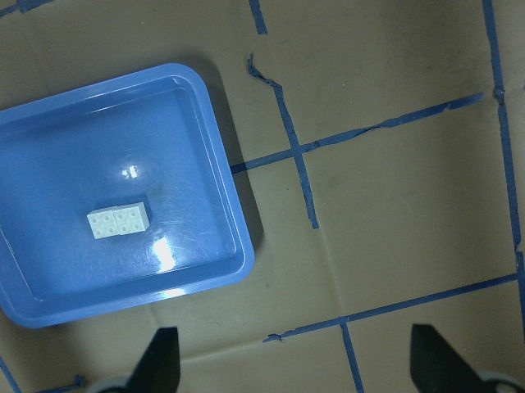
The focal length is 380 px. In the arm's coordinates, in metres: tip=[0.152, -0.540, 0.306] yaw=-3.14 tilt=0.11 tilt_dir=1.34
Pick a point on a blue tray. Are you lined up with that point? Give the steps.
Blue tray: at (132, 138)
Where the gripper would land: (280, 188)
Gap right in the picture ~ -0.175 m
Gap up in the picture ~ 0.064 m
Picture right, in the arm's axes = (cos(yaw), sin(yaw)) = (cos(-3.14), sin(-3.14)) = (-1.000, -0.002)
Picture up, in the arm's axes = (-sin(yaw), cos(yaw)) = (0.002, -1.000)
Move = gap right * picture right + gap up * picture up = -0.175 * (-1.000, -0.002) + 0.064 * (0.002, -1.000) = (0.175, -0.064) m
New position = tip + move = (0.152, -0.540) + (0.175, -0.064) = (0.327, -0.604) m
Distance to move = sqrt(0.175**2 + (-0.064)**2) = 0.186 m
Lined up (within 0.02 m)? 0.186 >= 0.02, so no
